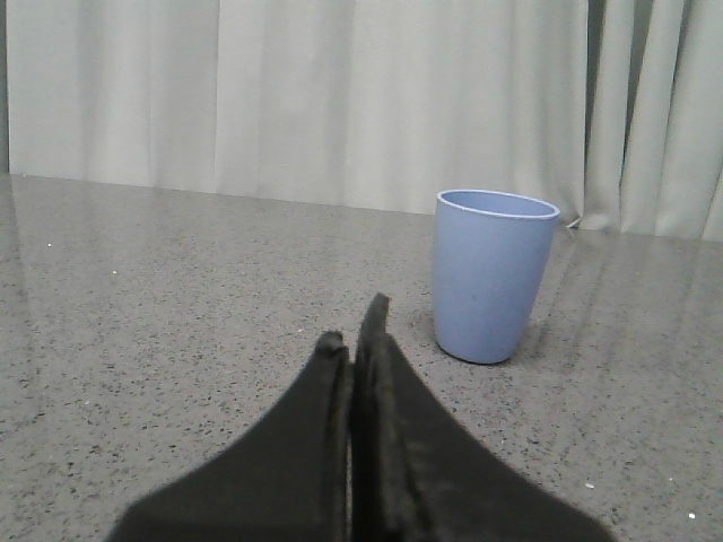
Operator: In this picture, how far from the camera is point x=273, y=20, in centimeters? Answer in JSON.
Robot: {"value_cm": 71.4}
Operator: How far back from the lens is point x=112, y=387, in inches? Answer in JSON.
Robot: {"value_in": 12.0}
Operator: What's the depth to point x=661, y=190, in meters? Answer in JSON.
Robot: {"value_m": 0.786}
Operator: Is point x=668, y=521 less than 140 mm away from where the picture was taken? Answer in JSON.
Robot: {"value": false}
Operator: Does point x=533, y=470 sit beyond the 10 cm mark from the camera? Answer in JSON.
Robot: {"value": true}
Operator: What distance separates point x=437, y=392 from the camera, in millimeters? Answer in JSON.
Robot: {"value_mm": 331}
